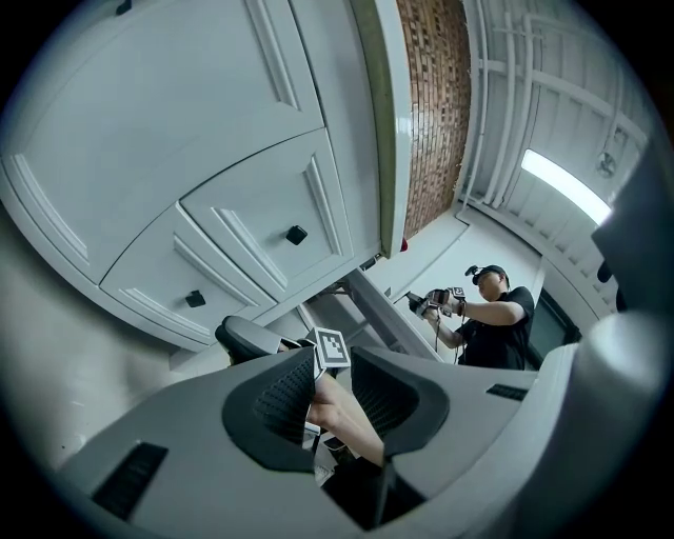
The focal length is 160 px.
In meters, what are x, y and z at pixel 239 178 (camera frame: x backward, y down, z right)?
(-0.170, -0.114, -0.124)

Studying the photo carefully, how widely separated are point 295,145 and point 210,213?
14.5 centimetres

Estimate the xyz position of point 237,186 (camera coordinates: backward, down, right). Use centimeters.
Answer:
(-17.4, -10.5, -12.9)

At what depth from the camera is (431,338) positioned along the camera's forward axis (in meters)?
0.996

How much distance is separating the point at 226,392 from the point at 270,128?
0.249 m

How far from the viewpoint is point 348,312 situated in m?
1.201

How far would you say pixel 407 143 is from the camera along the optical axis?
0.744ft

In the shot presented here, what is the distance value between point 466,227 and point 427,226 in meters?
0.470

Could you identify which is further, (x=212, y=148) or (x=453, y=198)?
(x=453, y=198)

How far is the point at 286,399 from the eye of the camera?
0.227 ft

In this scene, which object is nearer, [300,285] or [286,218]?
[286,218]

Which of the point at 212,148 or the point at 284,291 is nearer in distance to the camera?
the point at 212,148

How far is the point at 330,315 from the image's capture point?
1.204 meters

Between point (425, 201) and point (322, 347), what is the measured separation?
162.3 centimetres

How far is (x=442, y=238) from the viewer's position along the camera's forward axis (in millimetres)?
1470

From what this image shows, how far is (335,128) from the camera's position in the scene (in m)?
0.190

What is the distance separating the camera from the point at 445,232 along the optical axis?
1503 millimetres
